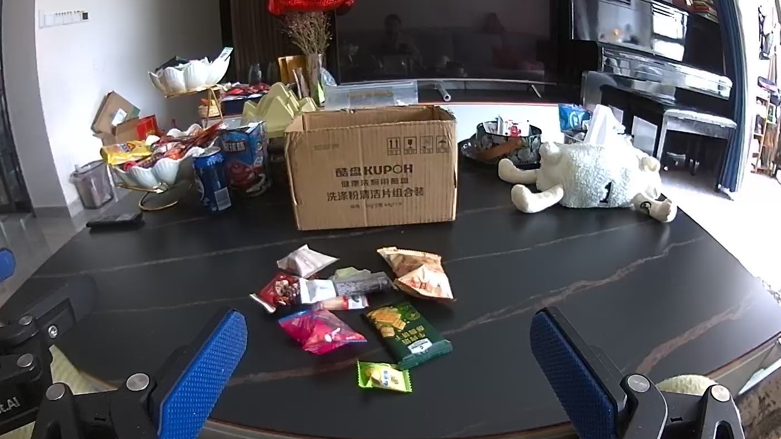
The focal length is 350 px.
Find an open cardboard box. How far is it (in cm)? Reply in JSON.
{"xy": [375, 170], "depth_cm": 46.2}
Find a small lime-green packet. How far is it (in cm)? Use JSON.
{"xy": [384, 377], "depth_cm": 26.3}
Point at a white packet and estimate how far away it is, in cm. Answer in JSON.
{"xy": [305, 260], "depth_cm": 39.7}
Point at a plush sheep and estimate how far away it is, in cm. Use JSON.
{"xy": [591, 176], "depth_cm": 49.3}
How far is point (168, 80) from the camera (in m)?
0.58
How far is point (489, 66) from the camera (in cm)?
176.0
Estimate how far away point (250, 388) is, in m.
0.26
